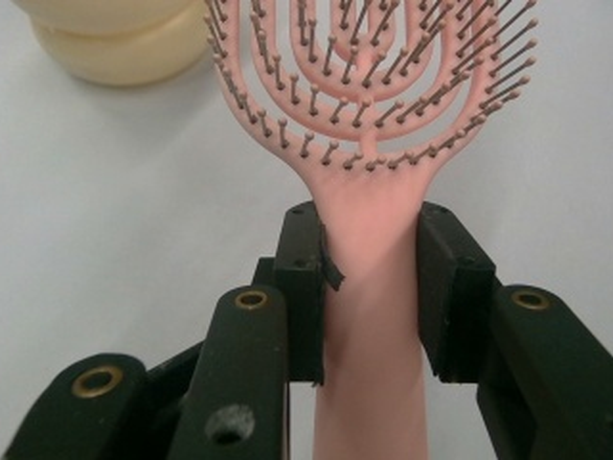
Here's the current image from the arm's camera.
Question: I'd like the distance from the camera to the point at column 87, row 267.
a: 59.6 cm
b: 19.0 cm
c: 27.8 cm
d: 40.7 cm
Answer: b: 19.0 cm

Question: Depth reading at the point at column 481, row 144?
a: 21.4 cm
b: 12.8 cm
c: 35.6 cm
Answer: a: 21.4 cm

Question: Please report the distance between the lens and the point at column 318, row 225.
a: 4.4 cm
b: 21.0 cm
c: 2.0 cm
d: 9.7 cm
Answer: d: 9.7 cm

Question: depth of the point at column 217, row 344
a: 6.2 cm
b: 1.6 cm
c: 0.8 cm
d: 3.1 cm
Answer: a: 6.2 cm

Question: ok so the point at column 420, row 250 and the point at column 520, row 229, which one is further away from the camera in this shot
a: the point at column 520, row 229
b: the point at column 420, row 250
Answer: a: the point at column 520, row 229

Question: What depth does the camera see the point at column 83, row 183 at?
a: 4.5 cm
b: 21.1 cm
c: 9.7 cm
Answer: b: 21.1 cm

